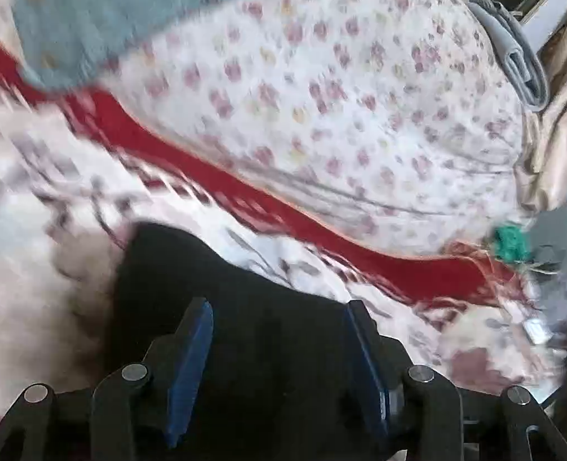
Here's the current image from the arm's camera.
Give an estimate of the distance between pixel (180, 35) and pixel (337, 2).
(1) 60.5 cm (2) 39.7 cm (3) 26.0 cm (4) 17.1 cm
(3)
Say the depth of pixel (189, 208).
(1) 57.9 cm (2) 20.3 cm (3) 34.3 cm (4) 97.8 cm
(3)
Which one is more distant from the lens: pixel (180, 35) or pixel (422, 2)?
(1) pixel (422, 2) (2) pixel (180, 35)
(1)
Looking at this photo, what's the depth of pixel (397, 365)?
(1) 5.3 cm (2) 3.4 cm (3) 8.5 cm
(3)
Let me know the depth of pixel (432, 77).
(1) 56.7 cm (2) 32.0 cm
(1)
Camera distance of pixel (337, 2)?
(1) 46.6 cm (2) 22.7 cm
(1)
Need depth of pixel (344, 70) from the camera.
(1) 78.1 cm (2) 52.4 cm (3) 116.4 cm
(2)
What is the direct line distance between pixel (422, 2) and pixel (189, 208)?
(1) 28.2 cm (2) 56.0 cm
(2)
